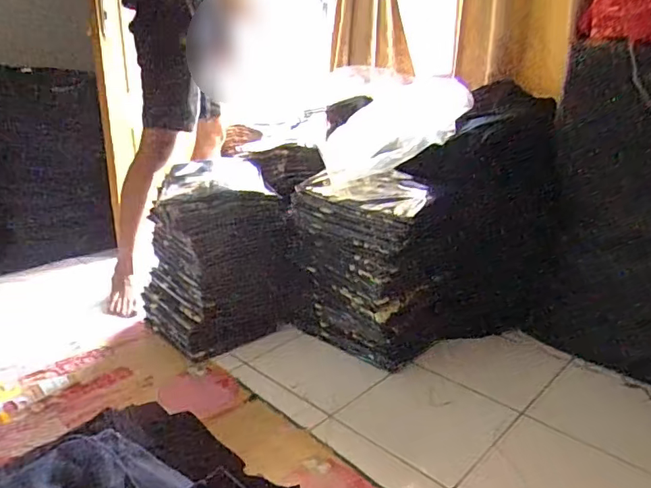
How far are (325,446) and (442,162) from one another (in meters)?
0.749

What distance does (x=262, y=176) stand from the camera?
1.388 meters

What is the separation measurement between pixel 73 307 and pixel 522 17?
153.1 cm

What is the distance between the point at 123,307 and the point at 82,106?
97.2 centimetres

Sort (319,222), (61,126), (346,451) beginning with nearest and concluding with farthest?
(346,451) → (319,222) → (61,126)

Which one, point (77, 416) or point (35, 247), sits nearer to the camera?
point (77, 416)

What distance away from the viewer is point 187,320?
1.293 metres

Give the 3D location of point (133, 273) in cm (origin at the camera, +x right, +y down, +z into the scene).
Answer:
(-61.0, 9.6, 162.2)

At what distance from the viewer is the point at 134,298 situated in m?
1.576

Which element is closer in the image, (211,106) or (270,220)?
(270,220)

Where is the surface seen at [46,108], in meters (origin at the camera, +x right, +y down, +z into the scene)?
(-1.104, -0.539, 2.020)

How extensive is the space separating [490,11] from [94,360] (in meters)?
1.419

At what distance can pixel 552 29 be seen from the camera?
4.005ft

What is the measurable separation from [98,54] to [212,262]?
93.7cm

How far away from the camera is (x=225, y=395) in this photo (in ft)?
3.890

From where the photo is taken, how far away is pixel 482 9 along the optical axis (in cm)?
143.9

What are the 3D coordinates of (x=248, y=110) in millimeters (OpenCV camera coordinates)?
(-426, -740, 2814)

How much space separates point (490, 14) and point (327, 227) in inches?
30.11

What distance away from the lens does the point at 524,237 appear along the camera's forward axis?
1.268m

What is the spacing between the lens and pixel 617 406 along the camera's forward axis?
1.130 m

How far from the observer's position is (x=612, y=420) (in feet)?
3.689

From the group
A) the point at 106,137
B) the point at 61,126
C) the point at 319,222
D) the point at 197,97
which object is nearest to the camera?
the point at 319,222

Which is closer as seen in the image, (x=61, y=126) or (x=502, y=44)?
(x=502, y=44)
